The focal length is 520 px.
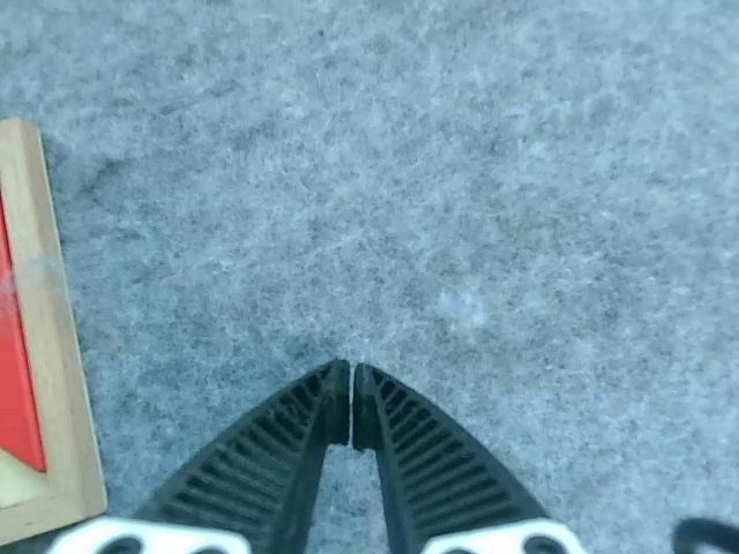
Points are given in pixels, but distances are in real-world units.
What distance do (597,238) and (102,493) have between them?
14.8cm

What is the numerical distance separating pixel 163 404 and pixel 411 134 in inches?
4.05

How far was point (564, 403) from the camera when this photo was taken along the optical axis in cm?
13.2

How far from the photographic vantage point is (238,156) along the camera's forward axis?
0.156m

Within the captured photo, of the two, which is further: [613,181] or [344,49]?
[344,49]

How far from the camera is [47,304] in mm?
146

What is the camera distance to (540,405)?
0.133 meters

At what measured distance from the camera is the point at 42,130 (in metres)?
0.167

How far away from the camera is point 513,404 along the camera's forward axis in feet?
0.438

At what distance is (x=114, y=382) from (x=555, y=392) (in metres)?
0.121

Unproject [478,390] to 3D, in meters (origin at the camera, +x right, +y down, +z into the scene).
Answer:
(0.025, 0.029, 0.135)

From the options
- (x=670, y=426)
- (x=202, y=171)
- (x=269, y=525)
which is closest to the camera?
(x=269, y=525)

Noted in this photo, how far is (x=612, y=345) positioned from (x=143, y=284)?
5.13 inches

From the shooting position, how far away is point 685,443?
0.417 feet

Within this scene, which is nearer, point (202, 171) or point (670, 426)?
point (670, 426)

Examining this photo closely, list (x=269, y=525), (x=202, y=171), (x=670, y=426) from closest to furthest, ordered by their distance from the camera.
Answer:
(x=269, y=525)
(x=670, y=426)
(x=202, y=171)

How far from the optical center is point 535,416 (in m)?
0.133

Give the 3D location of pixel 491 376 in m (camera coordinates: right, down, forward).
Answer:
(0.028, 0.026, 0.135)

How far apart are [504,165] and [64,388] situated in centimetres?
13.4

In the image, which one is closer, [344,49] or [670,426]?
[670,426]

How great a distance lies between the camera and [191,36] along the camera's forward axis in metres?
0.167

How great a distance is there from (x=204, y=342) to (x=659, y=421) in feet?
0.395

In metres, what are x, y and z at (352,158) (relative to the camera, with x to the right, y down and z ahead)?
(-0.009, -0.034, 0.150)
